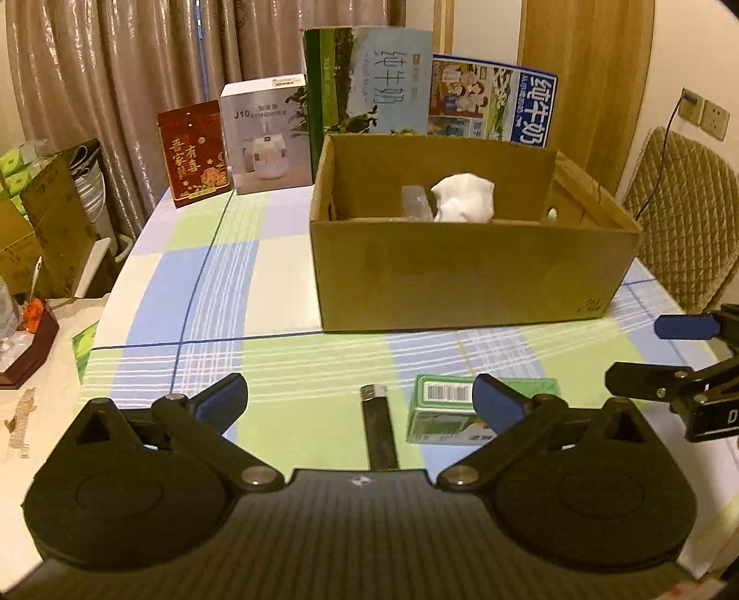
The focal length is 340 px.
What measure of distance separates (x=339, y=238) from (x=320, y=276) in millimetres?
43

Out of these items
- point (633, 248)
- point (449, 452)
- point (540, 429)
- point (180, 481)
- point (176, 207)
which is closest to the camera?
point (180, 481)

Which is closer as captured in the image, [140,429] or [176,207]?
[140,429]

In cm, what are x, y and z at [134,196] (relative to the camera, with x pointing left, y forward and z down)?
(105.8, 131.4, -45.1)

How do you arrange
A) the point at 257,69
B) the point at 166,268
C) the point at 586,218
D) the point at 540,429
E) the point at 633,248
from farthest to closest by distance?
the point at 257,69 > the point at 166,268 > the point at 586,218 > the point at 633,248 > the point at 540,429

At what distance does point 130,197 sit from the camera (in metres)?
1.29

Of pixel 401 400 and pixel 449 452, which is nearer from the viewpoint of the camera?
pixel 449 452

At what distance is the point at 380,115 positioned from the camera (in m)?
0.52

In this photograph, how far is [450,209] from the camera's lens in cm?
42.6

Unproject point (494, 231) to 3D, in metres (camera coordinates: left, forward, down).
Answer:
(-0.108, 0.262, -0.050)

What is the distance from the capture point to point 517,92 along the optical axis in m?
0.54

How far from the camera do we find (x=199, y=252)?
0.44 m

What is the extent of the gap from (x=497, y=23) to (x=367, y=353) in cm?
81.6

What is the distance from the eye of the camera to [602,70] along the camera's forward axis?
59.0 centimetres

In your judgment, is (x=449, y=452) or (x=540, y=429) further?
(x=449, y=452)

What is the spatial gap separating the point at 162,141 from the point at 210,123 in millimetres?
86

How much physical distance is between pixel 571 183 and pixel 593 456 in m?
0.45

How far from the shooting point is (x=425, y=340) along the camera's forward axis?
0.34m

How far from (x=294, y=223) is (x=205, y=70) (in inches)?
43.47

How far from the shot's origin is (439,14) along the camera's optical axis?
31.41 inches

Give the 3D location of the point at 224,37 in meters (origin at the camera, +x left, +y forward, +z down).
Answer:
(0.537, 0.996, -1.004)

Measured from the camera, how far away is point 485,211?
1.400 feet

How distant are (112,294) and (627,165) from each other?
132.8 centimetres
